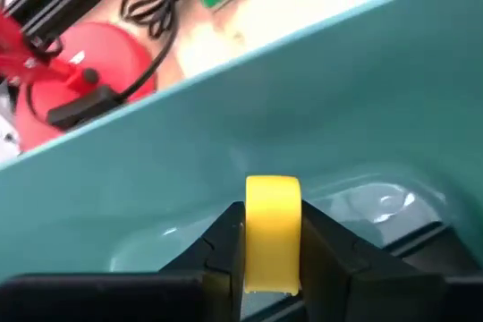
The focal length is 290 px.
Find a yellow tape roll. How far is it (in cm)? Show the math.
Pixel: (273, 227)
Endpoints: (272, 291), (273, 175)
Span in pixels = √((273 − 272)² + (291 − 175)²) = 116 px
Actual span ≈ 3.8 cm
Depth = focal length × actual span ÷ span in pixels = 290 × 3.8 ÷ 116 = 9.5 cm
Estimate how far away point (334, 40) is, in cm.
8.4
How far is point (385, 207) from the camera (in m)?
0.153
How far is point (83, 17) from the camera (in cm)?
30.5
